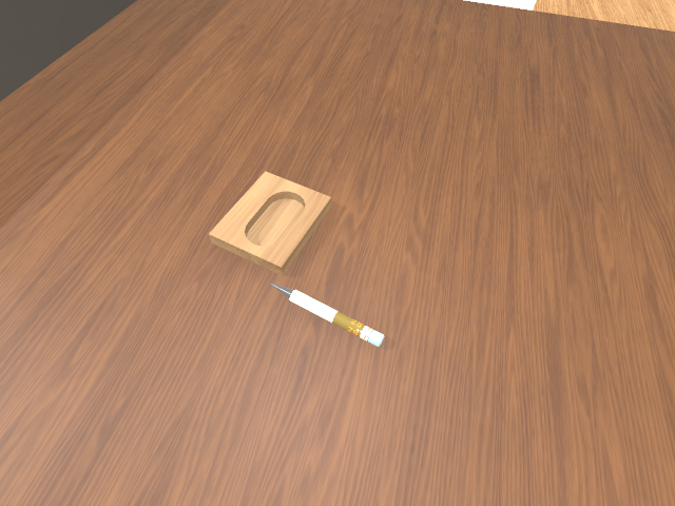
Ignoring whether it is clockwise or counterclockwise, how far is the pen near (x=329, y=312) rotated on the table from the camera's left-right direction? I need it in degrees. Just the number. 29
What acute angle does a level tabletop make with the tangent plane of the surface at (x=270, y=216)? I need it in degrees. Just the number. 1
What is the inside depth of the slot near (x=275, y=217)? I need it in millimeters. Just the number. 10
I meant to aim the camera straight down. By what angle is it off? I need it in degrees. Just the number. 35
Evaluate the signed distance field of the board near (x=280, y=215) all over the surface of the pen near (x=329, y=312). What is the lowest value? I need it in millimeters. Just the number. 13
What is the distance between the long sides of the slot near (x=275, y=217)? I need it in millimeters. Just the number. 38
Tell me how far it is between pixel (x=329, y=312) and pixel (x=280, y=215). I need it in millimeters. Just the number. 116
